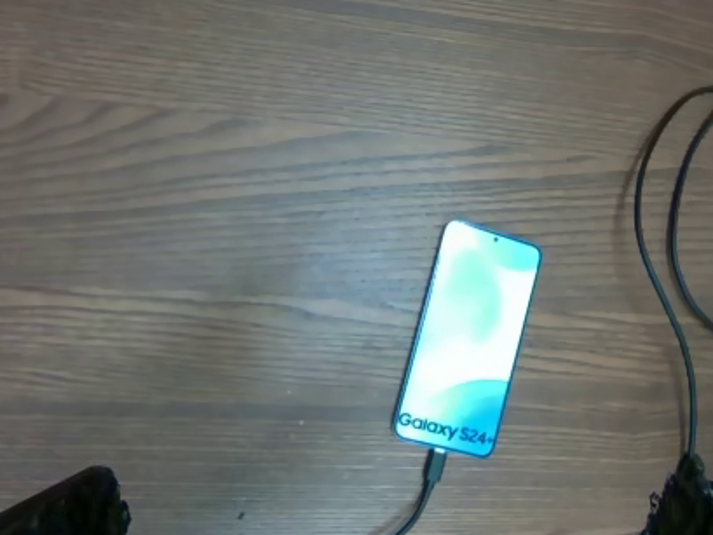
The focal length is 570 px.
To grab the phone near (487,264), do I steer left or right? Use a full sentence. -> To line up with the phone near (487,264), the gripper must shift right.
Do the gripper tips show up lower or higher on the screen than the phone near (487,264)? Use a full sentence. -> The gripper tips are lower in the 2D image.
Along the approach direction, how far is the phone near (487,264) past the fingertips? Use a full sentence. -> The remaining forward travel before the fingers are even with the phone near (487,264) is 30.5 cm.
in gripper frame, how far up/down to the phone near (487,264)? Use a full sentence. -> The gripper's vertical error to the phone near (487,264), expressed in its own frame, is 8.3 cm down.
